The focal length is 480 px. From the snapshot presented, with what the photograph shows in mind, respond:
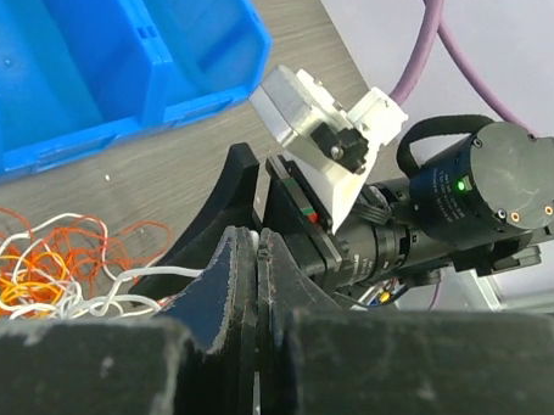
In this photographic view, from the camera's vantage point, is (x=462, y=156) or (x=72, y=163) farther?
(x=72, y=163)

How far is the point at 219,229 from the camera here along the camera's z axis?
27.6cm

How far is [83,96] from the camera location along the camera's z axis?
1.526ft

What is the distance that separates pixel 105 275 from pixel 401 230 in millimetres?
280

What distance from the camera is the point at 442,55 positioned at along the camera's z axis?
0.76 m

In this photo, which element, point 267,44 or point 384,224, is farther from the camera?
point 267,44

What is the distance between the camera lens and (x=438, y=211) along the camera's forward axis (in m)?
0.26

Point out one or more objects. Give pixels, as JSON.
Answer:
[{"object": "white cable", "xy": [118, 280]}]

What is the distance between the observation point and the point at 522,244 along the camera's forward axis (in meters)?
0.31

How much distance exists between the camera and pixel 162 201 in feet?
1.62

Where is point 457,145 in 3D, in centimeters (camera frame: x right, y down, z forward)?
(9.3, -3.2, 24.7)

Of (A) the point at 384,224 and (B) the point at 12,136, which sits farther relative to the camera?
(B) the point at 12,136

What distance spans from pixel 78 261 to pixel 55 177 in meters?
0.08

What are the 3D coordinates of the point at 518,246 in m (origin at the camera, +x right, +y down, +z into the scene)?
(0.152, 0.024, 0.306)

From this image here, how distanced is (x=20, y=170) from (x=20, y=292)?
0.319 ft

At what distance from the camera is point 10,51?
16.92 inches

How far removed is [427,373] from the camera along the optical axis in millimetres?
33

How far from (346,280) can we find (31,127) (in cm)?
32.7
